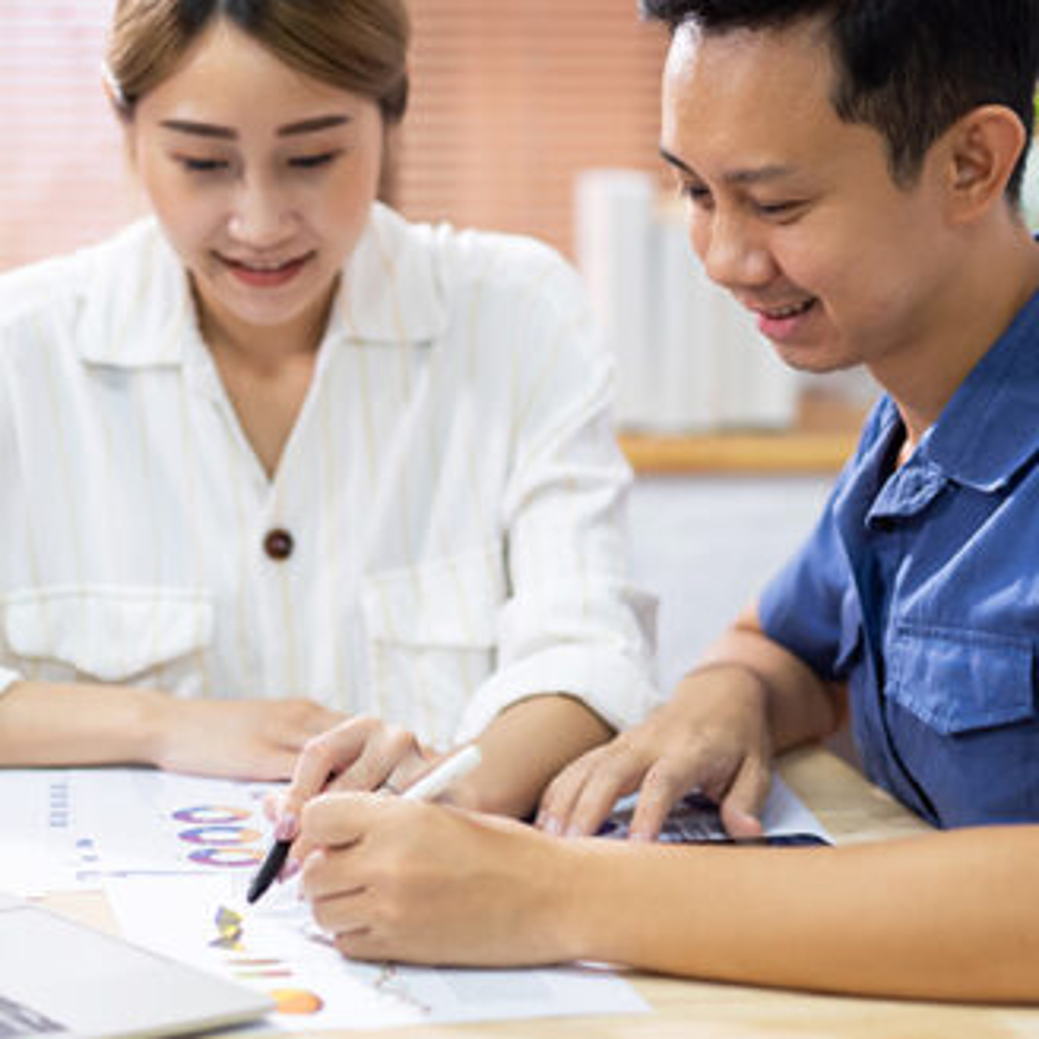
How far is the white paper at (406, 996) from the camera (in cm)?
112.5
